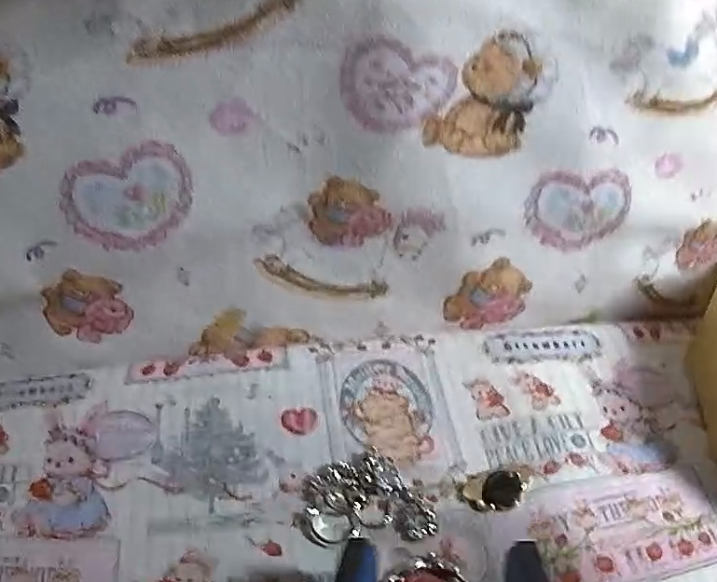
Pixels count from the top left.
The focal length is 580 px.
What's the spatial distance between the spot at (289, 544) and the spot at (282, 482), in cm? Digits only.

1.9

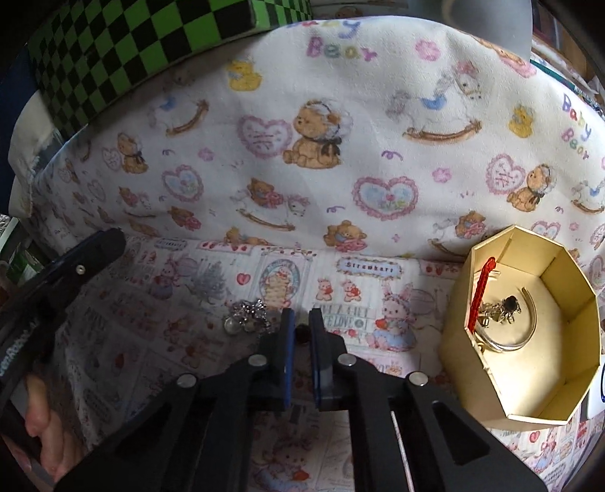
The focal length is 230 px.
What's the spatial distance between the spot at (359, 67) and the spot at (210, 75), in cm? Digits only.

6.6

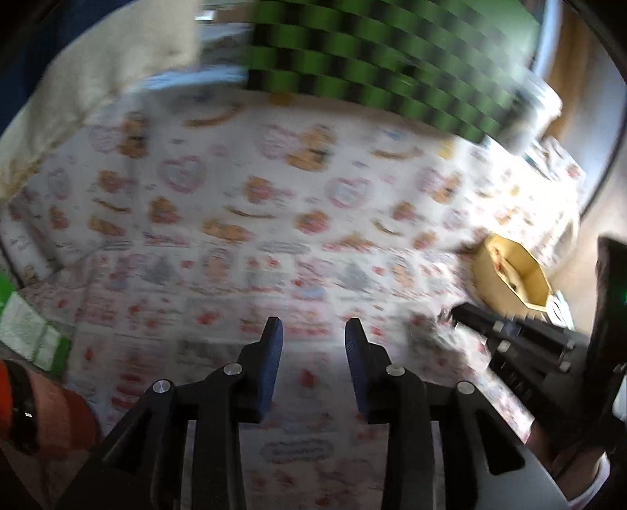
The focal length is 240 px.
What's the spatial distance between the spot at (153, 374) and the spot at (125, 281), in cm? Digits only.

9.1

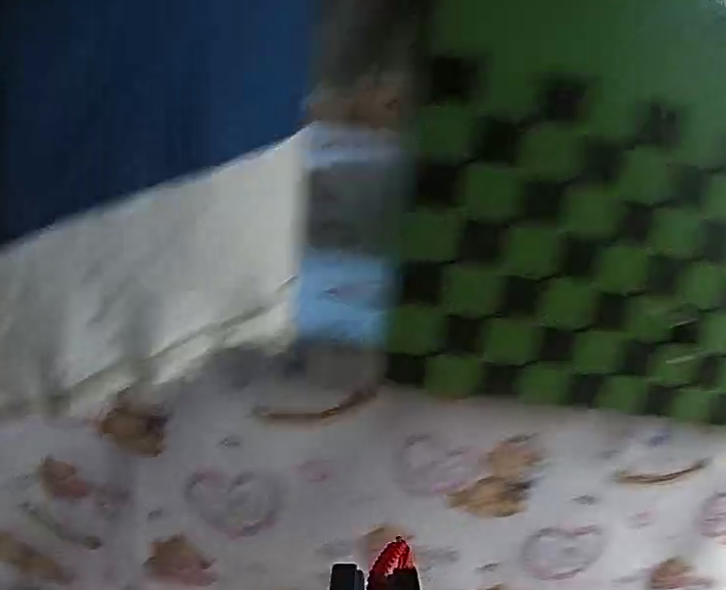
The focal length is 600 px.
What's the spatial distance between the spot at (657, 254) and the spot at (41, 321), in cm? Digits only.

15.5

